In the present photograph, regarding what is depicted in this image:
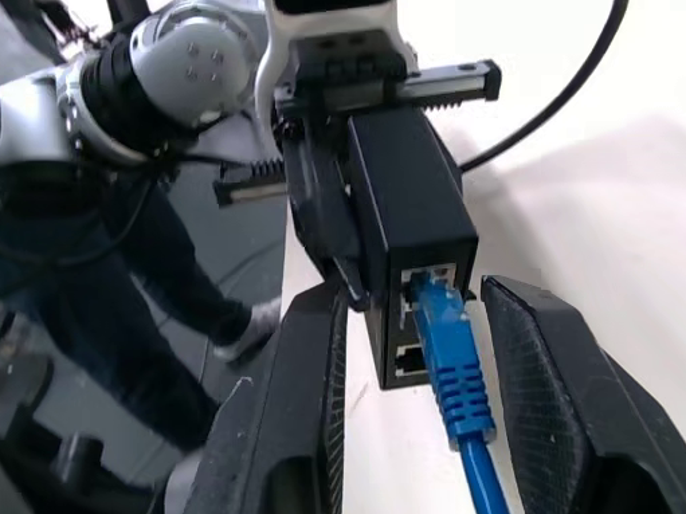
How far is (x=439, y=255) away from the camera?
109mm

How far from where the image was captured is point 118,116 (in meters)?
0.273

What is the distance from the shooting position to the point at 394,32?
0.159 meters

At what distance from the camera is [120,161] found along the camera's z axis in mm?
296

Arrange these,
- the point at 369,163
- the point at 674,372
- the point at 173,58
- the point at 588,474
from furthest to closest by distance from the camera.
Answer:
the point at 173,58
the point at 674,372
the point at 369,163
the point at 588,474

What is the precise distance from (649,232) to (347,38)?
15.1 centimetres

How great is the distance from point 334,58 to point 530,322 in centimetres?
10.9

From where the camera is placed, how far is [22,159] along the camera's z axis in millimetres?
277

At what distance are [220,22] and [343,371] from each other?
0.210m

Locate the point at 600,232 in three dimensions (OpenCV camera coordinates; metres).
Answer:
(0.113, -0.011, 0.228)

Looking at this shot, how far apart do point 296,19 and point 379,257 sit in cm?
8.0

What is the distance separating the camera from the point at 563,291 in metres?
0.217

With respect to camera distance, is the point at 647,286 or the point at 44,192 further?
the point at 44,192

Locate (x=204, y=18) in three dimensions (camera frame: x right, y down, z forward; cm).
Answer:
(-6.2, -10.7, 23.7)

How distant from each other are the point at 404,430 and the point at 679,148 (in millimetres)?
179

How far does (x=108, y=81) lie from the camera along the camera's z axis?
0.268 metres

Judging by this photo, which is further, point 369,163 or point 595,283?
point 595,283

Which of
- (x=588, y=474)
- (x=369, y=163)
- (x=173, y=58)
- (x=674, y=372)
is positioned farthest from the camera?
(x=173, y=58)

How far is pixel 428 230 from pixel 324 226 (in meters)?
0.031

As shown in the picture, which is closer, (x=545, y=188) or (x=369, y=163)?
(x=369, y=163)

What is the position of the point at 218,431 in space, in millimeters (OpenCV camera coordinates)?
(-15, 21, 64)

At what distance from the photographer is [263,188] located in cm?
17.8

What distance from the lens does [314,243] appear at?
132 millimetres
